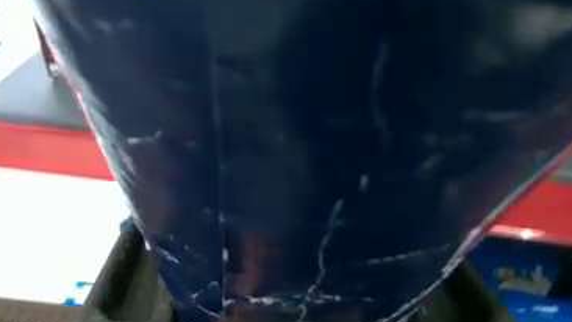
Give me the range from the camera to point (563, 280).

29.4in

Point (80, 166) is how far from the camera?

16.6in

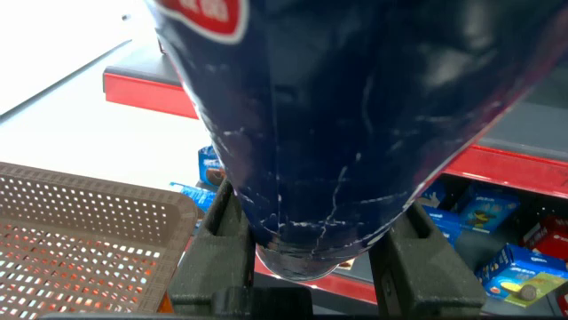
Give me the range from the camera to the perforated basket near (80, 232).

13.7in

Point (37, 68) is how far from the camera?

60.4in

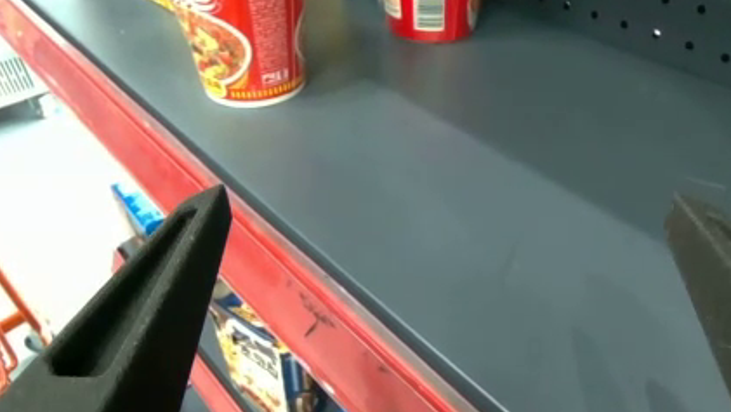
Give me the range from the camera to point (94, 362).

3.3in

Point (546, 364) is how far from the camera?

8.6in

